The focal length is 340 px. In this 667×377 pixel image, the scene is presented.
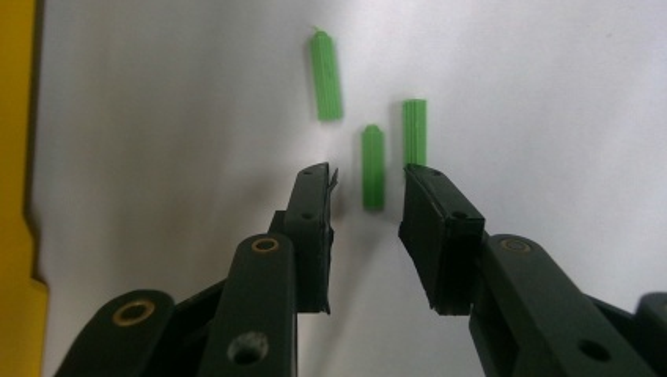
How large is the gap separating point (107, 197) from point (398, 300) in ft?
0.36

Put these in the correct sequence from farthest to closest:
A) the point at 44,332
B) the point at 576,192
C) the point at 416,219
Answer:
the point at 44,332 > the point at 576,192 > the point at 416,219

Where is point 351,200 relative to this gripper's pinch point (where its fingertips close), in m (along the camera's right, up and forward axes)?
(-0.004, -0.002, 0.003)

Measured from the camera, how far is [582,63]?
10.0 cm

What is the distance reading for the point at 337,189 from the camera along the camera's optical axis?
115 millimetres

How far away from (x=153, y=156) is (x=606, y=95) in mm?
145

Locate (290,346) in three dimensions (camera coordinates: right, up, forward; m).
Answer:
(-0.006, -0.023, 0.049)

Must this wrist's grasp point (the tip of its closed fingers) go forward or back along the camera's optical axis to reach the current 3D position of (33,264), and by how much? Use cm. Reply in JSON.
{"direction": "forward", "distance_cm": 1.9}

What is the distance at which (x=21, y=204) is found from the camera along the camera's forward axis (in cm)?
11.2

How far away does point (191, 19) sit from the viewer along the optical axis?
4.15 inches

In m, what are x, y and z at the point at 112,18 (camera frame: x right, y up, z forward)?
(-0.070, 0.054, 0.107)

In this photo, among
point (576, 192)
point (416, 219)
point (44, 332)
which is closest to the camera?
point (416, 219)

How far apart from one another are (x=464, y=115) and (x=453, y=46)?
21mm

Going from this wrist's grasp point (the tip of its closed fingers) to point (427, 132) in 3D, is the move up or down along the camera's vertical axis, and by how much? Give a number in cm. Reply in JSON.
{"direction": "up", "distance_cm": 2.0}

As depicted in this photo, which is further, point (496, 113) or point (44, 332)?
point (44, 332)

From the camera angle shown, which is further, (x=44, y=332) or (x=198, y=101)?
(x=44, y=332)

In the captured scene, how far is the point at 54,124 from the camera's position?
4.59 inches

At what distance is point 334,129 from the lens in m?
0.11

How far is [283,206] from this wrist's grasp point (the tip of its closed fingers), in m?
0.03

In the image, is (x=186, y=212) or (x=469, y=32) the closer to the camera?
(x=469, y=32)

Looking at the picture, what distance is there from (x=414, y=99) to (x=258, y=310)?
7.8 cm

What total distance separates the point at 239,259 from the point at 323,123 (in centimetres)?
5.7

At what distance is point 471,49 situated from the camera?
0.10 m

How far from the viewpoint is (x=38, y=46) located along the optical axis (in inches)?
4.34

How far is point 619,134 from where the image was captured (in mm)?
103

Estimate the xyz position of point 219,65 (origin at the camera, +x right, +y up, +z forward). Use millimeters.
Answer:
(-36, 39, 108)

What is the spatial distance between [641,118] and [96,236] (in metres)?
0.19
